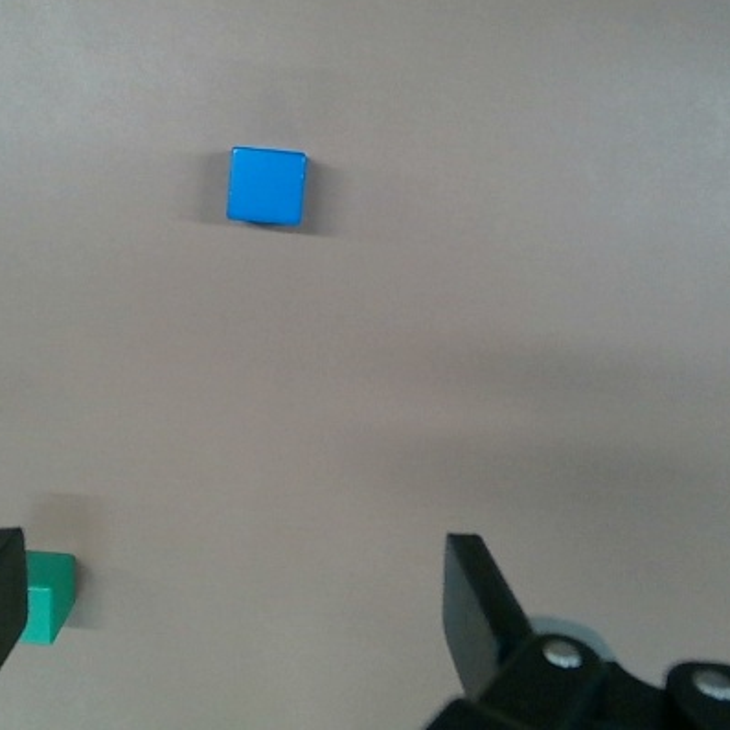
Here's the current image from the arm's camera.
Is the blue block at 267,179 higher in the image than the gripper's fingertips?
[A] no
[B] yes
[B] yes

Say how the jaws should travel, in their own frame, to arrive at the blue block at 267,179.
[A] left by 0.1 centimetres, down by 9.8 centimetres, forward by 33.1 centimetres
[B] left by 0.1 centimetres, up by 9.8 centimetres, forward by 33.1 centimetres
[B] left by 0.1 centimetres, up by 9.8 centimetres, forward by 33.1 centimetres

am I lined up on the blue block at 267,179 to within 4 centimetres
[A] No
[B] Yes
[A] No

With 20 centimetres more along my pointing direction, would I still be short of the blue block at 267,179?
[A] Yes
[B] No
[A] Yes

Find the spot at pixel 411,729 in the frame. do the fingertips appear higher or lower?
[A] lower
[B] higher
[B] higher

